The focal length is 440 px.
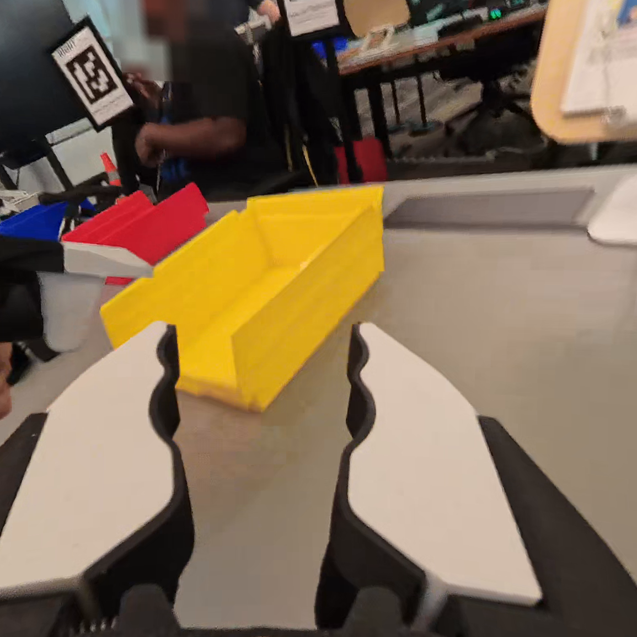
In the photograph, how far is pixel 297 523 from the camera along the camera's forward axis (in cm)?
30.9

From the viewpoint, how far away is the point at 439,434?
0.289 feet

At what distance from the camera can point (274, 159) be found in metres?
1.467

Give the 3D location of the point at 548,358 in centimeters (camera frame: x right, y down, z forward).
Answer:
(18.5, 3.7, 39.0)

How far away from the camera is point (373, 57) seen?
2548mm

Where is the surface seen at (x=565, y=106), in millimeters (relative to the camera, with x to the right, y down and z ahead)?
(218, -187, 457)

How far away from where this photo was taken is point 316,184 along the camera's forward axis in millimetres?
1651

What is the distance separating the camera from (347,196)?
1.821ft

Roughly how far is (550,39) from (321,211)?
267 mm

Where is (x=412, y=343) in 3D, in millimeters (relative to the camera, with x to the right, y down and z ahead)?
(88, 28, 451)

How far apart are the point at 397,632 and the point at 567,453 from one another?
30.9cm

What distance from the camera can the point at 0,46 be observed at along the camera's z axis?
3.066 meters

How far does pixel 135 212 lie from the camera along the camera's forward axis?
1097 mm

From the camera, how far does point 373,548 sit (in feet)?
0.217
